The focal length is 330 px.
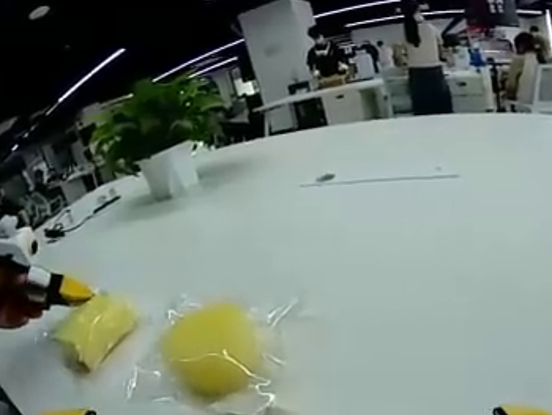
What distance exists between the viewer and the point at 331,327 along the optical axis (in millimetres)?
269

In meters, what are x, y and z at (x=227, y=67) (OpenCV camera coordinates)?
(-0.896, -2.625, 5.733)

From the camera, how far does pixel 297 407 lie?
0.664 feet

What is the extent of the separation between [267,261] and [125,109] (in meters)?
0.599

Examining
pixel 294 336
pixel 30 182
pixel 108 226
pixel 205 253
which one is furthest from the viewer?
pixel 30 182

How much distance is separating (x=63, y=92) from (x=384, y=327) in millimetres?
6600

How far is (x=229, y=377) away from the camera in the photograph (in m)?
0.219

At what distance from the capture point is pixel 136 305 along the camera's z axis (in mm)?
403

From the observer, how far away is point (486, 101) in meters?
2.520

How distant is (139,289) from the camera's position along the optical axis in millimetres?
441

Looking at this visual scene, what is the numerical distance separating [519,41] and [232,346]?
2892 millimetres

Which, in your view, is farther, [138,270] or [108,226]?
[108,226]

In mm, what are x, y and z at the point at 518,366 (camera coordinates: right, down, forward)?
(172, 105, 168)

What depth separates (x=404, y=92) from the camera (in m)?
2.836

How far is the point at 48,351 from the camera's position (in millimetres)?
362

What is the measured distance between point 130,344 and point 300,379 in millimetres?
212

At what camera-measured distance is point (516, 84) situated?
1993 mm

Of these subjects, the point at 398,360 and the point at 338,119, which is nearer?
the point at 398,360

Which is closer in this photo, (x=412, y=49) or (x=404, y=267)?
(x=404, y=267)

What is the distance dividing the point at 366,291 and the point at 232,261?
0.199m

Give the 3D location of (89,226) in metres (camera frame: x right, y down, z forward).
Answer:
(-0.601, 0.037, 0.950)

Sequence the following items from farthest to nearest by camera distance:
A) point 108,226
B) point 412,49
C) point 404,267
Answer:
point 412,49 → point 108,226 → point 404,267

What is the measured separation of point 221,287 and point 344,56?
455.0cm
